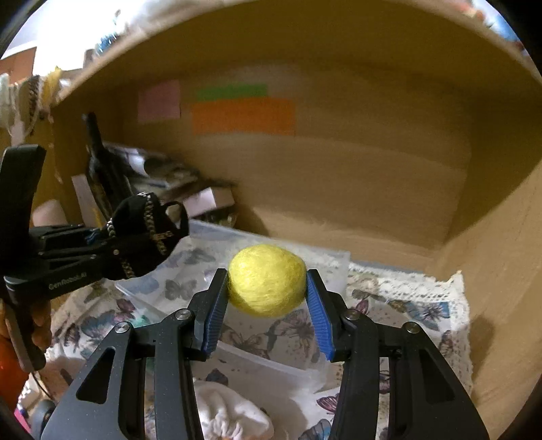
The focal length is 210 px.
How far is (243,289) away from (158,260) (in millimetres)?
127

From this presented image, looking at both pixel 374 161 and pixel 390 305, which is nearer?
pixel 390 305

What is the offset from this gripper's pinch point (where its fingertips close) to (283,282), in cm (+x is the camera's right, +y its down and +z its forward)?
(0.8, -0.8, -2.8)

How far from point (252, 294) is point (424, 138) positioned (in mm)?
332

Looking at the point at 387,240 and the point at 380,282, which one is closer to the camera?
the point at 380,282

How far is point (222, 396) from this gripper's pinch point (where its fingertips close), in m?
0.129

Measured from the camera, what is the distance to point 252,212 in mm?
421

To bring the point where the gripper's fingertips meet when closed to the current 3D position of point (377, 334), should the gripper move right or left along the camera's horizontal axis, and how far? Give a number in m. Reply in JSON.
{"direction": "right", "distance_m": 0.039}

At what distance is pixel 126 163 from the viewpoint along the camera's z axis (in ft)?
1.010

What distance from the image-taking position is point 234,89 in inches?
12.02

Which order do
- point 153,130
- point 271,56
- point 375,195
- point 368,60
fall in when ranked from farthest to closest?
point 153,130
point 375,195
point 271,56
point 368,60

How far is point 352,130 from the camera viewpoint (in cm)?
27.9

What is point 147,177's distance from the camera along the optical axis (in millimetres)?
340

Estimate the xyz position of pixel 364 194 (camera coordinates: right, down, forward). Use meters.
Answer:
(0.167, -0.051, 0.323)

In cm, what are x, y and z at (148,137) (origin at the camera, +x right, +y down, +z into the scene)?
(-28.3, -21.0, 41.6)

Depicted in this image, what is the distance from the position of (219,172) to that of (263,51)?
247 mm

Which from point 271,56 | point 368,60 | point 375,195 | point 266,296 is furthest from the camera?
point 375,195

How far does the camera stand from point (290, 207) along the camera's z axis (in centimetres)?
38.8

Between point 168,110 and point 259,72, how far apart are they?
0.707ft

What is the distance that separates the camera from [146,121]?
394 millimetres

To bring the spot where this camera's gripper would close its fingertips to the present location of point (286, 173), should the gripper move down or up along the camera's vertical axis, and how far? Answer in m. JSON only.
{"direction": "up", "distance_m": 0.126}

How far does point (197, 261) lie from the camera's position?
13.61 inches

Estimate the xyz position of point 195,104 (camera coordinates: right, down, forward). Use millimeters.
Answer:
(-137, -234, 341)

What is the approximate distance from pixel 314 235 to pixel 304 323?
19.0 cm

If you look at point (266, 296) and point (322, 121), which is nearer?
point (266, 296)

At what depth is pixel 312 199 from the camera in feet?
1.194

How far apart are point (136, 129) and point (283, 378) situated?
0.583m
